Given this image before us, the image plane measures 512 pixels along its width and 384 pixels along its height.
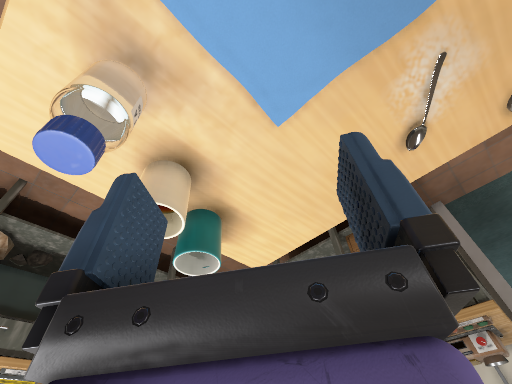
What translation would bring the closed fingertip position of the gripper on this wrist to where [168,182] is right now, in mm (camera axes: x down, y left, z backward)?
(-9, 117, -233)

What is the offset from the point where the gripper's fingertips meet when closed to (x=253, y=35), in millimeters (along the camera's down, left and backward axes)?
(-170, -4, -158)

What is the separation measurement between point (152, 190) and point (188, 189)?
6.4cm

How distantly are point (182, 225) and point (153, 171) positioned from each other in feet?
0.296

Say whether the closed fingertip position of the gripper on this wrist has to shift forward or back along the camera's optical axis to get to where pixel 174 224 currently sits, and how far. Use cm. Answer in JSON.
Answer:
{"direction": "forward", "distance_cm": 26.2}

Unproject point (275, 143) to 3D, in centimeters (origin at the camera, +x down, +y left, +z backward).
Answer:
(-7.4, -3.0, -39.3)

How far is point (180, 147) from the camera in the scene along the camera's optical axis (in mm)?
387

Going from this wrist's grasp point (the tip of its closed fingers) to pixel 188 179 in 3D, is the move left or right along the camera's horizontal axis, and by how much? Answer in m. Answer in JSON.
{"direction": "left", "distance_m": 0.100}

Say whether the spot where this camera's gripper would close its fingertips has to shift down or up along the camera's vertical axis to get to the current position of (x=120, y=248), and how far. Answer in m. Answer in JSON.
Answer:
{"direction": "down", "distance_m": 0.026}

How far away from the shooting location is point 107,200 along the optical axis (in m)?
0.109

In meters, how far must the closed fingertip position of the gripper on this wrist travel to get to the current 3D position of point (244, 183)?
0.314

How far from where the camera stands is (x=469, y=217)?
6.565 feet

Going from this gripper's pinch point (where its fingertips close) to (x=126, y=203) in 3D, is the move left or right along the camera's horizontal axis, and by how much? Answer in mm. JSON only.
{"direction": "left", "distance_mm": 49}

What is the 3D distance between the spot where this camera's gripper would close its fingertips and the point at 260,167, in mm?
294

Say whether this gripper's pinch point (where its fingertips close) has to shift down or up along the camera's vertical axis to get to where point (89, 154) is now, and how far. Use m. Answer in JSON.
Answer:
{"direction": "up", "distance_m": 0.028}

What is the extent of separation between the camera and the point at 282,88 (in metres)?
0.331

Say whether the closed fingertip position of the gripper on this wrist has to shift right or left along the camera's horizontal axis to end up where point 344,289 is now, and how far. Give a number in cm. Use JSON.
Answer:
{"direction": "right", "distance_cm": 2.7}

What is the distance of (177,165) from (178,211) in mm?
88

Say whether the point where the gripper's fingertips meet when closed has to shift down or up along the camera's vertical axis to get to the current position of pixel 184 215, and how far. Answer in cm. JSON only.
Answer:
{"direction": "down", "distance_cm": 3.7}

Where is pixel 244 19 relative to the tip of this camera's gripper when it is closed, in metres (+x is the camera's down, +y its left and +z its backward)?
(-0.181, 0.006, -0.147)
